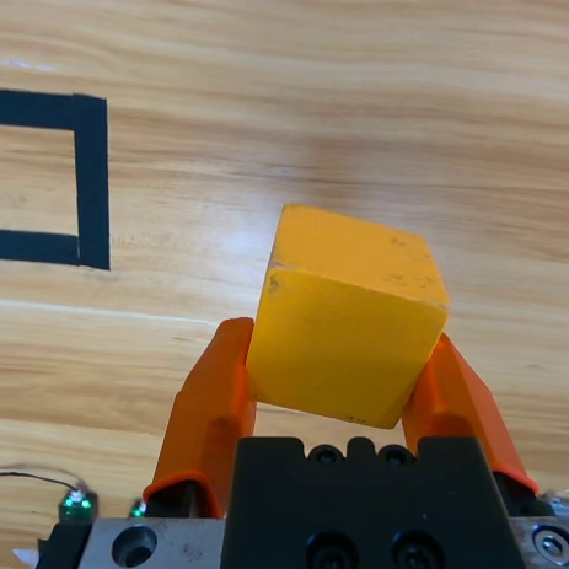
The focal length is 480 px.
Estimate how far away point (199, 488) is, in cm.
9.0
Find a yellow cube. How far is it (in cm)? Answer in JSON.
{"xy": [353, 310], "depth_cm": 11.1}
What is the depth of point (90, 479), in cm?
36.0
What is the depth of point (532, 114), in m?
0.271
